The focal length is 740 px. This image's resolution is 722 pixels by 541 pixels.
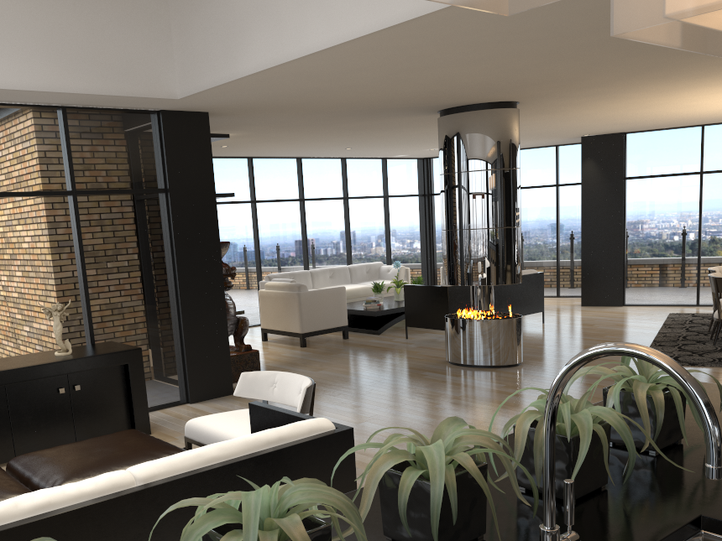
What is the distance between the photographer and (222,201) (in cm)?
1185

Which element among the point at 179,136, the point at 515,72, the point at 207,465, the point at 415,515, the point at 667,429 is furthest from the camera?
the point at 179,136

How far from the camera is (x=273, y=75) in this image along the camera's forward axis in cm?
560

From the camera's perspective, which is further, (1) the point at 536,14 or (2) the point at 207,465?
(1) the point at 536,14

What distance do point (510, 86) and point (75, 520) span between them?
552 centimetres

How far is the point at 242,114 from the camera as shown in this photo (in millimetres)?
7462

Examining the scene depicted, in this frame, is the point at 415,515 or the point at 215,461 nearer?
the point at 415,515

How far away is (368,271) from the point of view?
13483 millimetres

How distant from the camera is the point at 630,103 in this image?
28.0 feet

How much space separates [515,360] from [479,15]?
4433 mm

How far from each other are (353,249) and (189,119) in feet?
22.6

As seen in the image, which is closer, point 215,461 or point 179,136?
point 215,461

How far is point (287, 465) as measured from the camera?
306cm

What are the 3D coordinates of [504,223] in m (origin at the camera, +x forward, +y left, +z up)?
(7.80, -1.48, 0.48)

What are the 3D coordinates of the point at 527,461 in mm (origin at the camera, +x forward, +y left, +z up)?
(1578, -362, -414)

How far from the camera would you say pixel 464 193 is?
790 centimetres

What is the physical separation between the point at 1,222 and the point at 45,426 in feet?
5.64

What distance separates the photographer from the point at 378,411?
640 centimetres

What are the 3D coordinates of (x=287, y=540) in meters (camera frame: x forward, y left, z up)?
(1.06, 0.11, -0.40)

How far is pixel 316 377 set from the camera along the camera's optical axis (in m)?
7.93

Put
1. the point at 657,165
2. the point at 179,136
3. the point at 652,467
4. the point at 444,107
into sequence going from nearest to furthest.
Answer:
the point at 652,467 < the point at 179,136 < the point at 444,107 < the point at 657,165

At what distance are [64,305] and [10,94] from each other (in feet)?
5.74

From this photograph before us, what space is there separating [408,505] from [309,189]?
11.9 m
